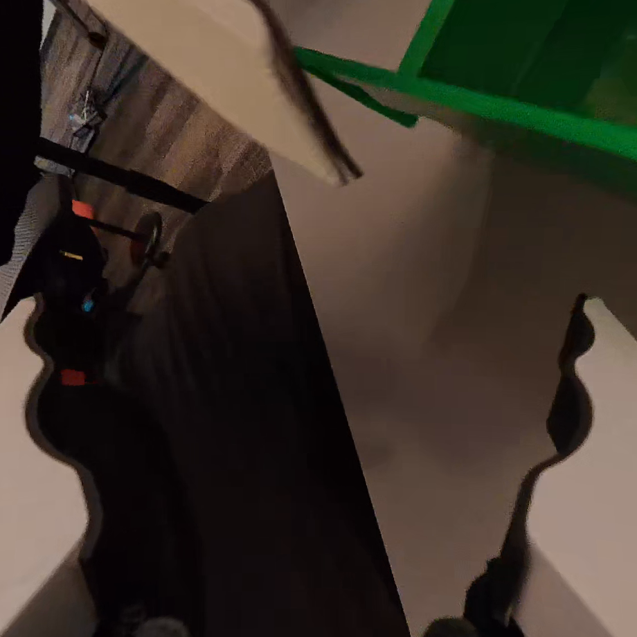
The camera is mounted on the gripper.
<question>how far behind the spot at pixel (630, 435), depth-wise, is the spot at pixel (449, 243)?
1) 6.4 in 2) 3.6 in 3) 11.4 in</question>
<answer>1</answer>
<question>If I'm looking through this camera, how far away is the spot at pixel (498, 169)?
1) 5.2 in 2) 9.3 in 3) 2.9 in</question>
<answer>2</answer>
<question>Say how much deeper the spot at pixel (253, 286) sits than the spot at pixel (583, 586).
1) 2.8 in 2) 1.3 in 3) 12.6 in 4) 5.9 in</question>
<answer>3</answer>
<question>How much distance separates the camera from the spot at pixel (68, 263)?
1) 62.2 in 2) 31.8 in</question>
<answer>1</answer>
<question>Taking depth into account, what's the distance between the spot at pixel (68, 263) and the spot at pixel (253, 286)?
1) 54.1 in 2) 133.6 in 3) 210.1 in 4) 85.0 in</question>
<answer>1</answer>
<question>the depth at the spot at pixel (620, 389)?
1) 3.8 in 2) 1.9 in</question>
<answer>1</answer>
